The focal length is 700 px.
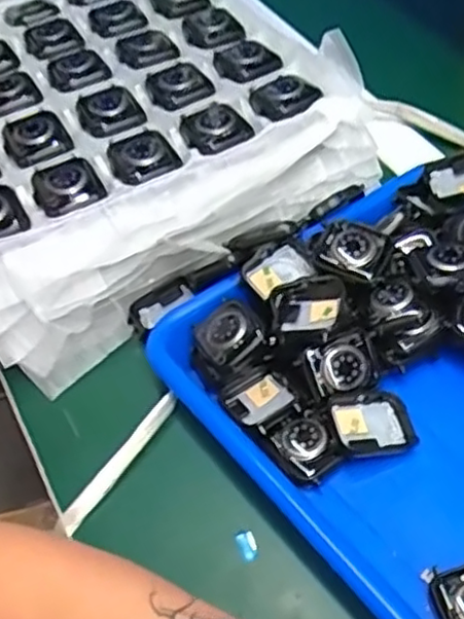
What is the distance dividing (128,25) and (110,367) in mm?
267

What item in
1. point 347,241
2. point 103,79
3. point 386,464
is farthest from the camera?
point 103,79

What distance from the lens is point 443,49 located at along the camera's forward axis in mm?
1002

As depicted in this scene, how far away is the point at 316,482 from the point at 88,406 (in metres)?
0.14

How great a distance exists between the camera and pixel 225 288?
42.0 centimetres

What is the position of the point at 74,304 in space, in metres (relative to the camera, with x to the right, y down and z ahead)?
(-0.088, 0.001, 0.417)

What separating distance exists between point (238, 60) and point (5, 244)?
20.7 cm

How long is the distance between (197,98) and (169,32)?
3.58 inches

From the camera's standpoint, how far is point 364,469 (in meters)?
0.35

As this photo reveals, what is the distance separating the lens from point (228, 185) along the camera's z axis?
43.6 cm

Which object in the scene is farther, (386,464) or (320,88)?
(320,88)

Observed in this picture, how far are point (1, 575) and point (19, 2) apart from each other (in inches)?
18.47

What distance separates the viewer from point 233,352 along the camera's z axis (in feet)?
1.25

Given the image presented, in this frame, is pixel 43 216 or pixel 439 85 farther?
pixel 439 85

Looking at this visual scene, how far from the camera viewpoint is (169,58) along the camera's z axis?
0.52 meters

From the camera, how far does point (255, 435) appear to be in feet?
1.18

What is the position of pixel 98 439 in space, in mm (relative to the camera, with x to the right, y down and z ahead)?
(-72, 73, 384)

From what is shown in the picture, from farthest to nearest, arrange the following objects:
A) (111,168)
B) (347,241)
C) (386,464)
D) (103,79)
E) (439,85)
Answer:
(439,85)
(103,79)
(111,168)
(347,241)
(386,464)

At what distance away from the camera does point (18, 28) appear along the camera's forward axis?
0.60m

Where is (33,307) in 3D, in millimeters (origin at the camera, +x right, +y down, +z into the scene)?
(-110, 3, 413)

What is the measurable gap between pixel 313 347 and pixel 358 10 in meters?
0.73

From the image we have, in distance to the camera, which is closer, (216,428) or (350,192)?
(216,428)

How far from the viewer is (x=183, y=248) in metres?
0.44
